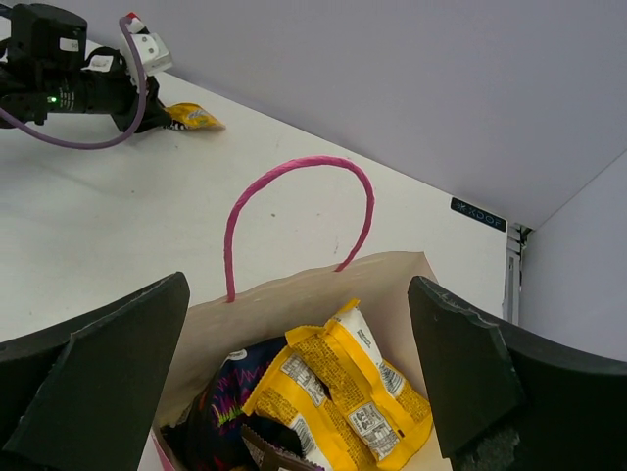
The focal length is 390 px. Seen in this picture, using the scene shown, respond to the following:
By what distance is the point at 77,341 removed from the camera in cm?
8.1

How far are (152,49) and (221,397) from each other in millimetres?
448

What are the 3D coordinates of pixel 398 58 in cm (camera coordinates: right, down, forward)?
(13.1, -28.4, 59.2)

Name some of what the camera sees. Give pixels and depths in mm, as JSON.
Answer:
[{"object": "dark purple bag", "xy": [219, 413], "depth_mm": 269}, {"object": "brown bar", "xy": [280, 457], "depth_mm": 241}]

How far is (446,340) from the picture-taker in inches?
4.30

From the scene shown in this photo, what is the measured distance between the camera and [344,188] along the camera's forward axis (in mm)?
675

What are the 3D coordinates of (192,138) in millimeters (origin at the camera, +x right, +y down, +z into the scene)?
(-211, -178, 664)

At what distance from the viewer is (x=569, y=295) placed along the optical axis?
54.7 cm

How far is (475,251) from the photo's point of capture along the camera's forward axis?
65.7cm

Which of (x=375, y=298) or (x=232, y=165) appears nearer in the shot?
(x=375, y=298)

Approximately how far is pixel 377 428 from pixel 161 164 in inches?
20.32

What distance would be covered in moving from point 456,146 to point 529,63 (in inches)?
6.54

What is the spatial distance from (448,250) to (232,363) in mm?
462

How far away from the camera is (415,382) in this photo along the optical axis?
301 mm

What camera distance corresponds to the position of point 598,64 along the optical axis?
50.6cm

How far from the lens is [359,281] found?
283 mm

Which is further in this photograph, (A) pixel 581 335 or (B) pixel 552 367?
(A) pixel 581 335

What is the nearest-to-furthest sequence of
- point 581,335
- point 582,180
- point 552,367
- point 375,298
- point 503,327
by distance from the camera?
point 552,367 → point 503,327 → point 375,298 → point 581,335 → point 582,180
